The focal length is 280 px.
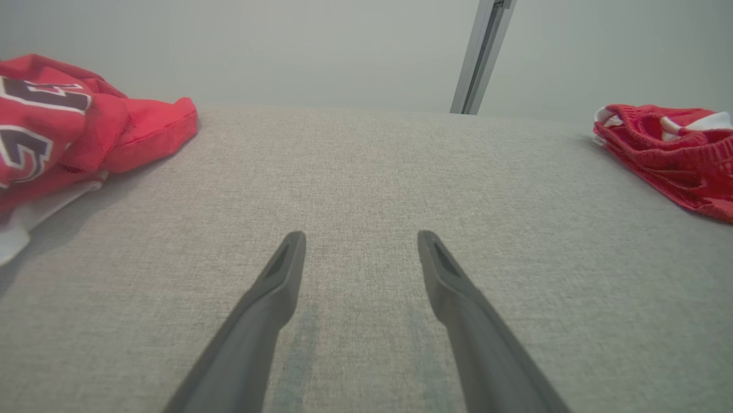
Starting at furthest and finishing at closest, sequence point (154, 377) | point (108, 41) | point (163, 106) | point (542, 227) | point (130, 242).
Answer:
point (108, 41) → point (163, 106) → point (542, 227) → point (130, 242) → point (154, 377)

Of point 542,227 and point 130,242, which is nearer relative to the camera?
point 130,242

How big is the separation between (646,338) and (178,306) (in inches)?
8.73

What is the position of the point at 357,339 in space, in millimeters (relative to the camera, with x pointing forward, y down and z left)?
(120, 51, 4)

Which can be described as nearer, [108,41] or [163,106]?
[163,106]

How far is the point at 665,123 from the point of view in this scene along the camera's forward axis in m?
0.233

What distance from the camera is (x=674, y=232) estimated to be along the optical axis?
0.610ft

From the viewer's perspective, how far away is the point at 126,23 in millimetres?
491

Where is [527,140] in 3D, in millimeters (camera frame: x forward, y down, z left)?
(286, -82, -165)

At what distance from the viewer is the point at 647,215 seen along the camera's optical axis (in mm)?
197

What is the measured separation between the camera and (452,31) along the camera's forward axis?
0.536 meters

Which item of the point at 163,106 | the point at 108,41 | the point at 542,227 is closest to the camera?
the point at 542,227

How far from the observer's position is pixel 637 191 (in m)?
0.222

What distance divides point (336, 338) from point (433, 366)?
42 millimetres

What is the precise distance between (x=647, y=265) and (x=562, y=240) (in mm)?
50

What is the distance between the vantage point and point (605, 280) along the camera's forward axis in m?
0.151

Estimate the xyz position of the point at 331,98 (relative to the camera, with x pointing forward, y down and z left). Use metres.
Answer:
(0.609, -0.265, 0.078)

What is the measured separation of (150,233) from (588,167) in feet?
1.109

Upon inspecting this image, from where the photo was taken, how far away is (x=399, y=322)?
0.415ft

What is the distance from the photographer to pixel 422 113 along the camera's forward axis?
0.321m

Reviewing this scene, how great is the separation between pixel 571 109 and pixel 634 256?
2.079 feet

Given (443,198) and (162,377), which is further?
(443,198)

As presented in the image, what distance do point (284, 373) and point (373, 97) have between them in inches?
23.71
